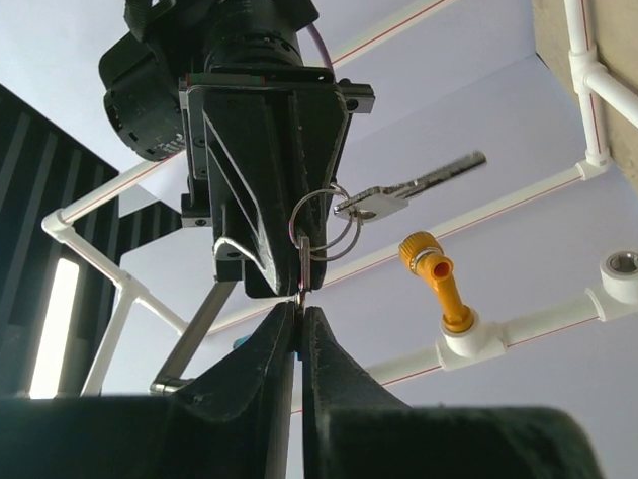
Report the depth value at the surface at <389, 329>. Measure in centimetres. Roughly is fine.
81cm
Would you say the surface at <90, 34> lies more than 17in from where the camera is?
yep
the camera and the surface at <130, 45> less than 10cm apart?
nope
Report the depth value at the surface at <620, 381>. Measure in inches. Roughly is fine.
25in
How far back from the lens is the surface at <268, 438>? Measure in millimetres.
78mm
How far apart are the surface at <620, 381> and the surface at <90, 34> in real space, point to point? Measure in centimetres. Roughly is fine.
102cm
